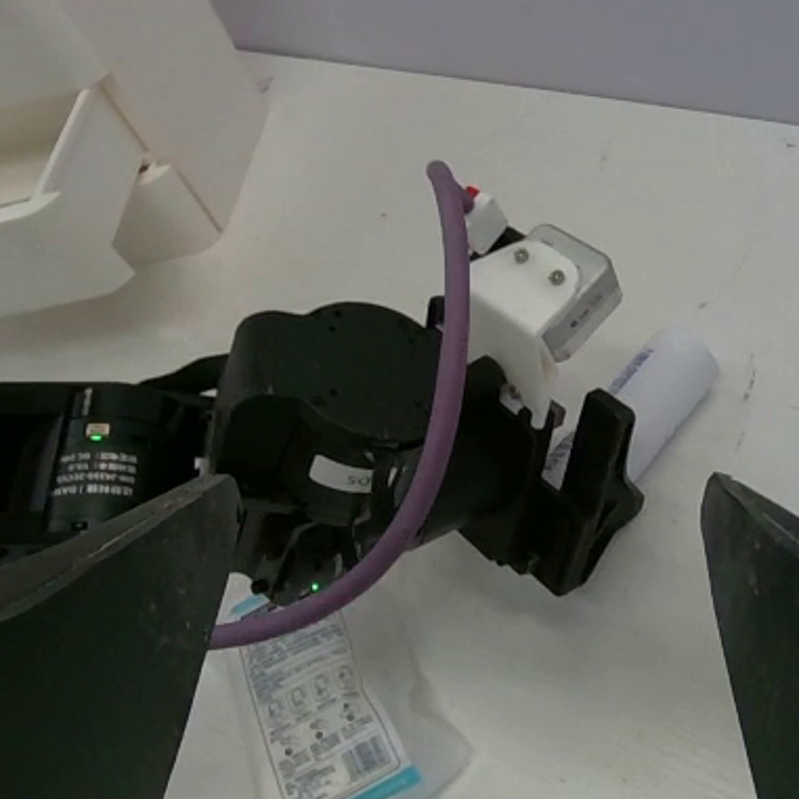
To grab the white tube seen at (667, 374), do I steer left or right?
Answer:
Confirmed: right.
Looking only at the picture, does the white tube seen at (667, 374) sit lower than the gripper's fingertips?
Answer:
No.
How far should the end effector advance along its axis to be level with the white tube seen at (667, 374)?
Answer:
Around 8.6 inches to go.
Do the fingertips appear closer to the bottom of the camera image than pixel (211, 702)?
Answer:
No.
